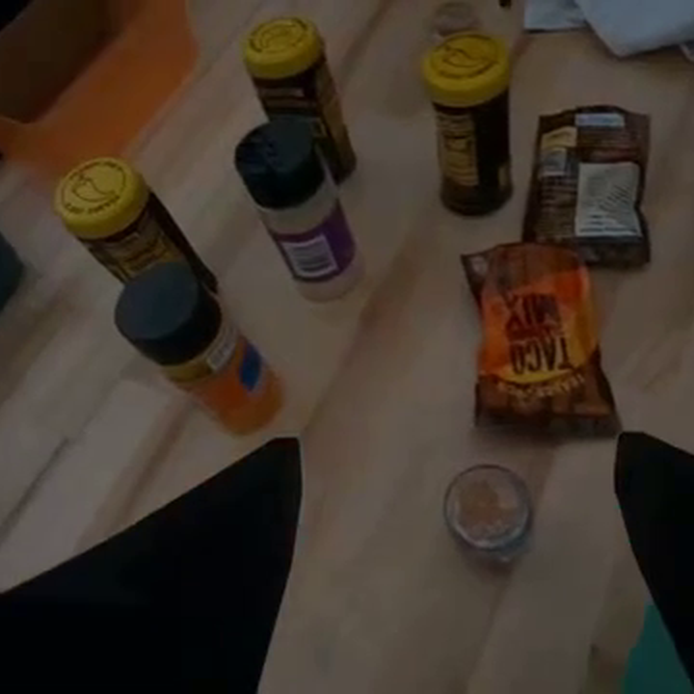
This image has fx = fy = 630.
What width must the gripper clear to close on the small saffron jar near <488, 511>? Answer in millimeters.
Just about 39 mm.

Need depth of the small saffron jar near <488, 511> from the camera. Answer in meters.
Maybe 0.274 m.

